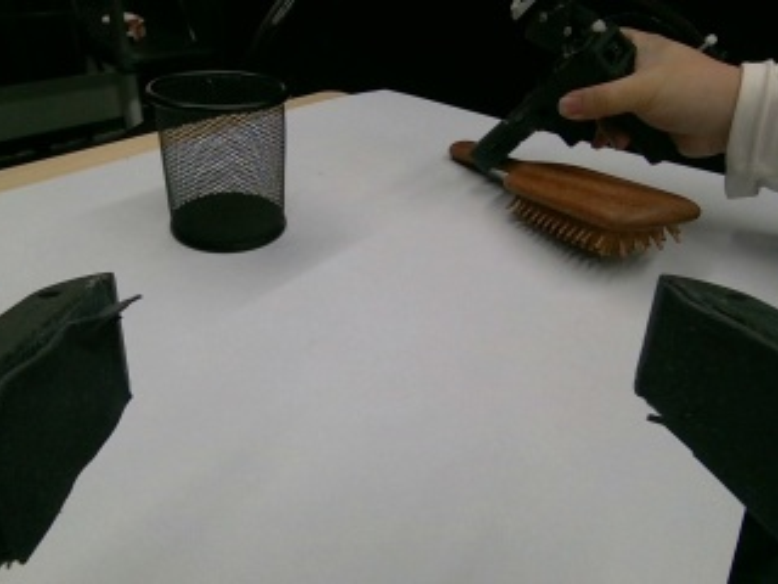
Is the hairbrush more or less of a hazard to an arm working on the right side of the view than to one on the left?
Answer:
more
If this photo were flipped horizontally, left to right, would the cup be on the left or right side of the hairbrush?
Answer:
right
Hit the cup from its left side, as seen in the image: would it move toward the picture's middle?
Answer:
yes
